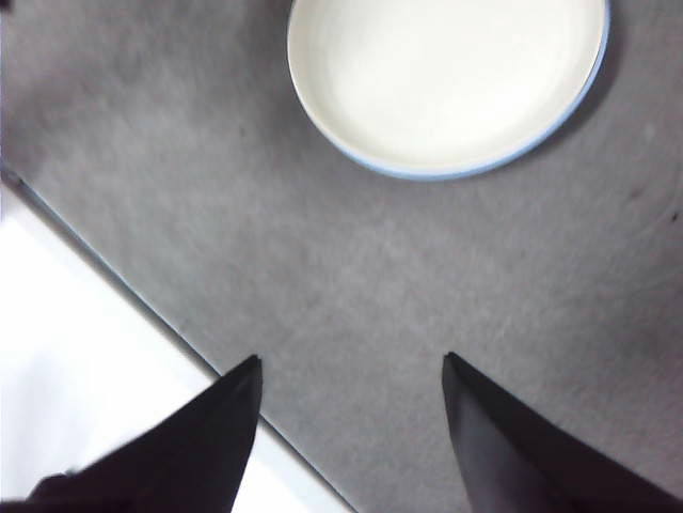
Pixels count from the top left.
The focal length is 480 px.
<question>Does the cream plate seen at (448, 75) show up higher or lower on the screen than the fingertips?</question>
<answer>In the camera image, the cream plate seen at (448, 75) appears higher than the fingertips.</answer>
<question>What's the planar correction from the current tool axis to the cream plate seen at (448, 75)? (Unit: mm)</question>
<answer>You'd move 67 mm to the right and 67 mm up.</answer>
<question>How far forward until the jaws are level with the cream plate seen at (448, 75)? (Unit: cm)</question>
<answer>24.7 cm more.</answer>
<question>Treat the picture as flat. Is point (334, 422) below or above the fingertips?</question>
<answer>In the picture, point (334, 422) is below the fingertips.</answer>
